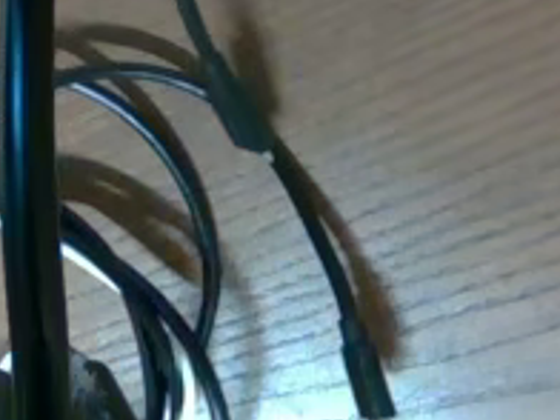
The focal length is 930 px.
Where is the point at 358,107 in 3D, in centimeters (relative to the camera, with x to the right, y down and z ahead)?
(1.9, -2.7, 25.5)

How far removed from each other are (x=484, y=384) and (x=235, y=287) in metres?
0.066

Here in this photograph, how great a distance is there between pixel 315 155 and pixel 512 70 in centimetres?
5.2

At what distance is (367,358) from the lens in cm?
26.4

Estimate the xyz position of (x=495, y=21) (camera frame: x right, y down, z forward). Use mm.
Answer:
(51, -47, 248)

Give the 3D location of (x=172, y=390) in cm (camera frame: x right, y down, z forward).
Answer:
(-3.1, 5.1, 27.0)

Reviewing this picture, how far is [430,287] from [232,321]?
2.07 inches

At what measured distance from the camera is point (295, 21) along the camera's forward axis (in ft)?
0.830

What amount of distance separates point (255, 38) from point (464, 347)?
0.096m

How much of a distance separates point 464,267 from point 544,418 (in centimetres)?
4.2

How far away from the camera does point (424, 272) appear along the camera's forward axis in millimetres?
260

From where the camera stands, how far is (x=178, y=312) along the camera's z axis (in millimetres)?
263

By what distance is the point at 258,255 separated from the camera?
26.6 cm

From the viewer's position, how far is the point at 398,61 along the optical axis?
0.826ft

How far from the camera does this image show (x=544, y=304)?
25.8 cm

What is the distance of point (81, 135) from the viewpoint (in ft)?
0.874

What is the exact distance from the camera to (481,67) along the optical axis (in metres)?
0.250

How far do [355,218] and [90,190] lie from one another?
0.074 meters
